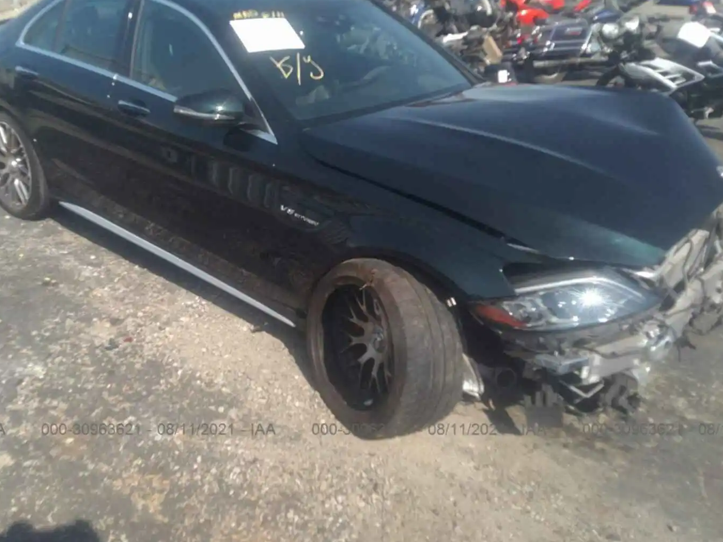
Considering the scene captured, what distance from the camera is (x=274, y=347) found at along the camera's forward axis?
3.61 meters

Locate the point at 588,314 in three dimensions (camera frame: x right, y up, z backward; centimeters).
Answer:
(75, -14, -254)

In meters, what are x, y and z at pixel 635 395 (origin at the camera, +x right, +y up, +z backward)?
(1.01, -0.46, -2.87)

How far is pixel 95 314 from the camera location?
379 centimetres

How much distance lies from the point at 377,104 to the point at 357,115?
0.19 meters

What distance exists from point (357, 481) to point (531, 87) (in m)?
2.17

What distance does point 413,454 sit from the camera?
298cm

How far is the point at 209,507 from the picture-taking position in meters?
2.64

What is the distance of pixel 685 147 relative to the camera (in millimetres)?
3156

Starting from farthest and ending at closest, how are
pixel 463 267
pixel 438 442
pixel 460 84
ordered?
pixel 460 84 > pixel 438 442 > pixel 463 267

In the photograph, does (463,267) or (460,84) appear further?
(460,84)

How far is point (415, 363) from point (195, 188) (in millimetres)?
1360

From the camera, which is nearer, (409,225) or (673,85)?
(409,225)

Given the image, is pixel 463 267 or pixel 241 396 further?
pixel 241 396

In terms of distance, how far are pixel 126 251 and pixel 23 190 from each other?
32.4 inches

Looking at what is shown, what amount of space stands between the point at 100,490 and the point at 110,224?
1.72 metres

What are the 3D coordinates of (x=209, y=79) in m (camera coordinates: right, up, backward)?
(-0.68, 0.86, -3.25)

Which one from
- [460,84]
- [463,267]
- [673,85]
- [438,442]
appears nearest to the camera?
[463,267]

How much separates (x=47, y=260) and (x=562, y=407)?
9.99ft

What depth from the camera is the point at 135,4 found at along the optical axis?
3674 mm

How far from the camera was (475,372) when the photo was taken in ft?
9.15

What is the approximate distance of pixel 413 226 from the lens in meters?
2.67

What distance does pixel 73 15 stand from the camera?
13.4ft
